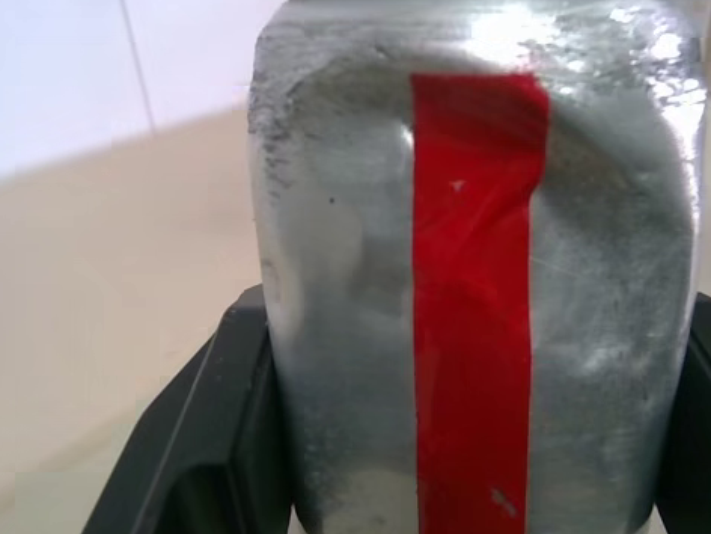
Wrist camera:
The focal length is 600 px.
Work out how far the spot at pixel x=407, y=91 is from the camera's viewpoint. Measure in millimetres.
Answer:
about 56 millimetres
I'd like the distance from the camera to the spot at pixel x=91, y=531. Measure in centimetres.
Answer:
about 5.9 centimetres
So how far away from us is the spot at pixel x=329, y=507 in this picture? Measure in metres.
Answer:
about 0.071 metres
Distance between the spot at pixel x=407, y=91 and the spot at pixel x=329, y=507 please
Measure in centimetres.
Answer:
about 4.8 centimetres
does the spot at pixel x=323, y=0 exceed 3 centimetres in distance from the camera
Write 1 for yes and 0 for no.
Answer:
1
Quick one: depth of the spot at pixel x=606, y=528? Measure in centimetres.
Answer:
about 6.7 centimetres
